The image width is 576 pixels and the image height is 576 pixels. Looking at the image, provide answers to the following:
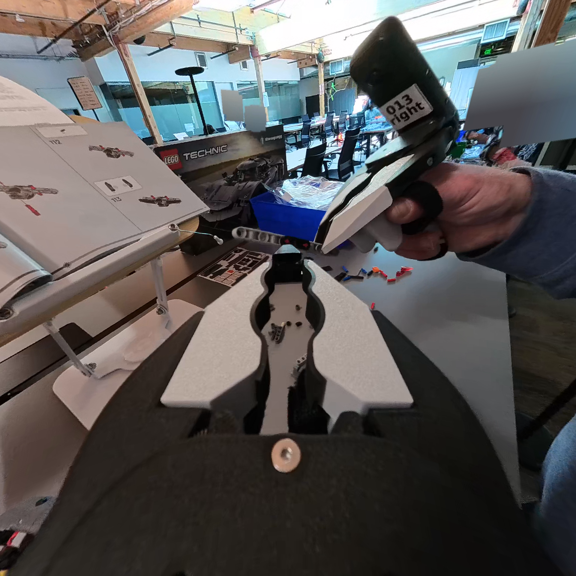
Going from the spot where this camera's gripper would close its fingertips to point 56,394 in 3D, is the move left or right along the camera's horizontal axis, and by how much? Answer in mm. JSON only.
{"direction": "left", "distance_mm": 330}

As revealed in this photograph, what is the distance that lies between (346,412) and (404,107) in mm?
264

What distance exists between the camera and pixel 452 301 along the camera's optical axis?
408 millimetres

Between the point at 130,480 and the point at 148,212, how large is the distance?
367 millimetres

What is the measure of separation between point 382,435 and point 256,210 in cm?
68.6

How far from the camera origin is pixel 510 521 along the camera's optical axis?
1.73 inches

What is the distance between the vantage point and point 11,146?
275 mm

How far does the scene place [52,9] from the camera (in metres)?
4.000

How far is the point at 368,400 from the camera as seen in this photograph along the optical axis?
0.063m

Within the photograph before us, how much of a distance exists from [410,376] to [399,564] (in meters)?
0.041

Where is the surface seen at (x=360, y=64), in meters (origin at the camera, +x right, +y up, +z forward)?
(0.060, 0.185, 0.200)

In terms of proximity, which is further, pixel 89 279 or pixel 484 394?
pixel 484 394

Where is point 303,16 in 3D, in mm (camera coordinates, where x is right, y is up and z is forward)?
(310, 5454, 4852)

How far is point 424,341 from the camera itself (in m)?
0.350

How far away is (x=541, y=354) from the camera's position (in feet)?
4.551

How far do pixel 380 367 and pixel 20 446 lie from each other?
0.449 m

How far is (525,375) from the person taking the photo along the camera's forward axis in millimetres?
1299

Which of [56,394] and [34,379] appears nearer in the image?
[56,394]

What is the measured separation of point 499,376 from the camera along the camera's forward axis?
29.5 cm

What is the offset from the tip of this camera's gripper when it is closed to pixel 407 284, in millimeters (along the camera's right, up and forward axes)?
(226, -8, 307)

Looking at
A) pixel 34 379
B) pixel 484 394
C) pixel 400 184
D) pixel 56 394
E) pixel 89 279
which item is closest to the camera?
pixel 400 184

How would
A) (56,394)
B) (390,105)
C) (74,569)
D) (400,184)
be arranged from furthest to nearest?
1. (56,394)
2. (390,105)
3. (400,184)
4. (74,569)

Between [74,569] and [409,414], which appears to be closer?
[74,569]

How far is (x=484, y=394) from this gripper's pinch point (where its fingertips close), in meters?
0.297

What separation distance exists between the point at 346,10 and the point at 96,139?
6627 mm

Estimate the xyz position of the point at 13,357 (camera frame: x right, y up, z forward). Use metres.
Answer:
(-0.478, -0.121, 0.420)

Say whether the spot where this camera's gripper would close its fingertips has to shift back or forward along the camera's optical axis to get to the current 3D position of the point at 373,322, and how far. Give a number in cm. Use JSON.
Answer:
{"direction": "back", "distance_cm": 6.3}
